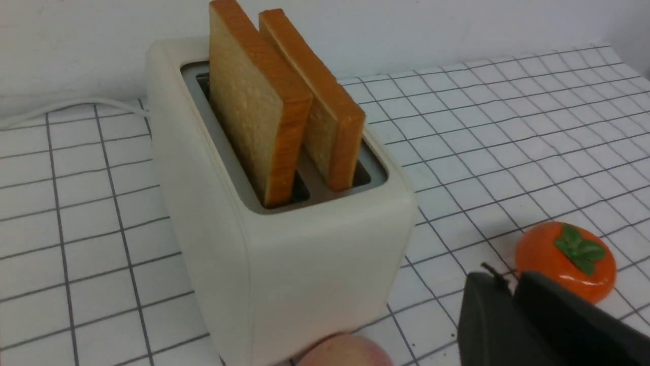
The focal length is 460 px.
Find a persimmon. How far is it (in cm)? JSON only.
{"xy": [560, 250], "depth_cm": 42.0}
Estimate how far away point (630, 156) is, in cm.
65.0
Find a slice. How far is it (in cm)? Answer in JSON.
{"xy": [337, 117], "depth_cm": 25.3}
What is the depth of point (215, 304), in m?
0.308
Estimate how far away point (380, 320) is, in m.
0.404
